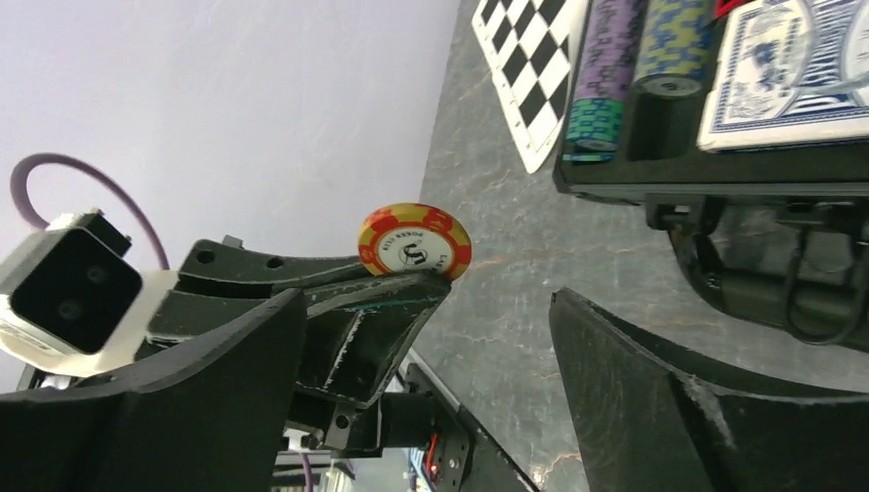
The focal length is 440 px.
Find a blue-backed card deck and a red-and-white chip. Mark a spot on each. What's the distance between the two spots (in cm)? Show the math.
Blue-backed card deck: at (788, 94), depth ≈ 17.6 cm
Red-and-white chip: at (414, 238), depth ≈ 15.1 cm
Gap in the image plane ≈ 15.9 cm
Depth gap = 17.6 - 15.1 = 2.5 cm
Straight-line distance = √(gap in the image plane² + depth gap²) = √(15.9² + 2.5²) = 16.1 cm
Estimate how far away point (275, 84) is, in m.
0.681
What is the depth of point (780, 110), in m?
0.177
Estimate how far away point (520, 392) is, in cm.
39.9
